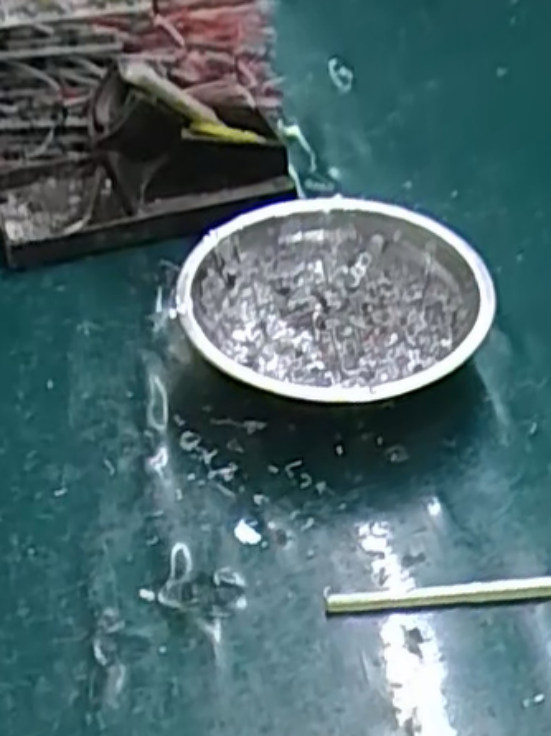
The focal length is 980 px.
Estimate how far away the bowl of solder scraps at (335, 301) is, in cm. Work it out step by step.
Opposite edges: (173, 299), (497, 299)
Actual span ≈ 13.9 cm
Span in pixels = 497 - 173 = 324 px
Distance = focal length · actual span / span in pixels = 980 · 13.9 / 324 = 42.0 cm
